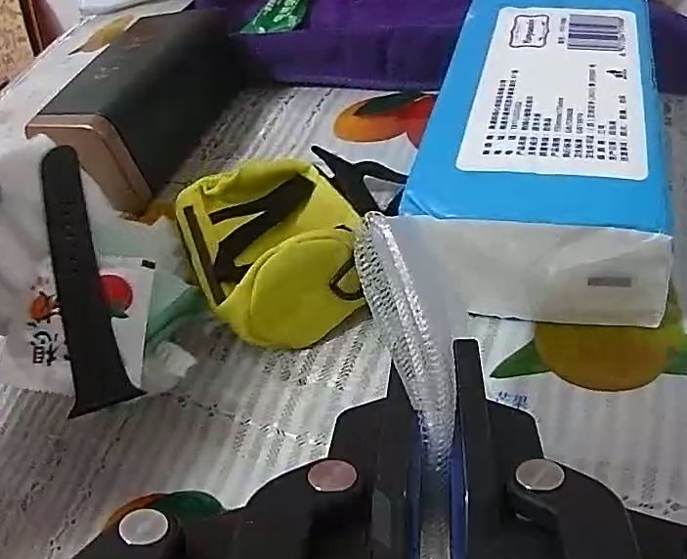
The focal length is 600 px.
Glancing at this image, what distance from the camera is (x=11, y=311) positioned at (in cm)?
24.2

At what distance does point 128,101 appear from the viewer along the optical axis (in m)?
0.300

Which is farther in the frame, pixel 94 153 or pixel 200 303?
pixel 94 153

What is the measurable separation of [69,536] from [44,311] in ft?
0.306

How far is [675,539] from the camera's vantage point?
6.7 centimetres

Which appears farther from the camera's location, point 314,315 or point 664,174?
point 314,315

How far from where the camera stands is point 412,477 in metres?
0.083

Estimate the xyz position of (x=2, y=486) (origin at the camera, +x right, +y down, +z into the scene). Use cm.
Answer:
(-15.8, 9.8, 23.2)

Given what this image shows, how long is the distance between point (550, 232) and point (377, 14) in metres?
0.289

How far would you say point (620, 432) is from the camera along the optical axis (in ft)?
0.581

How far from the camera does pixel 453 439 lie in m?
0.097

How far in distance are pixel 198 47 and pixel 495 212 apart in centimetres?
23.8

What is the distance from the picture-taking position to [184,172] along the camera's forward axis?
1.127 feet

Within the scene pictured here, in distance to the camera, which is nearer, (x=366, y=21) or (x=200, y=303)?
(x=200, y=303)

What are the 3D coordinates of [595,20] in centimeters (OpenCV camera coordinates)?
(10.9, -11.3, 22.9)

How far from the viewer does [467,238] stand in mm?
189

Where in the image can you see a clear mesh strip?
(413, 311)

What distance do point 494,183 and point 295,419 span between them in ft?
0.363
